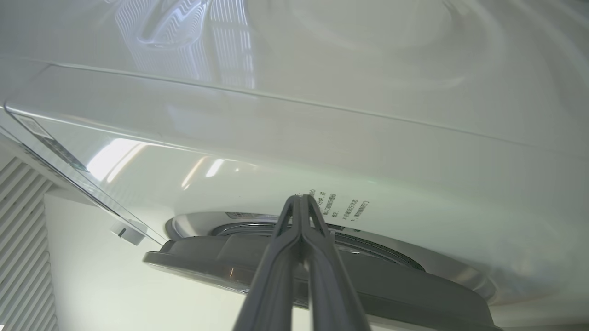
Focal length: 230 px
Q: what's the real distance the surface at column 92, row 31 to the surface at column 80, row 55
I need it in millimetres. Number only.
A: 35
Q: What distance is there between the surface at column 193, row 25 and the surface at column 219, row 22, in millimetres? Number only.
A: 24
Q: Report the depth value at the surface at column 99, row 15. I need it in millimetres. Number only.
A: 214
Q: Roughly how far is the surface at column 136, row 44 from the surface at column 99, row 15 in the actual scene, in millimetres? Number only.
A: 74
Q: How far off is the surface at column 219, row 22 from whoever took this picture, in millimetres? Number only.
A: 202
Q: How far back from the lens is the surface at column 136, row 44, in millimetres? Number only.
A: 191
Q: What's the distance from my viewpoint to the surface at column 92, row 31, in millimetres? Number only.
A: 200
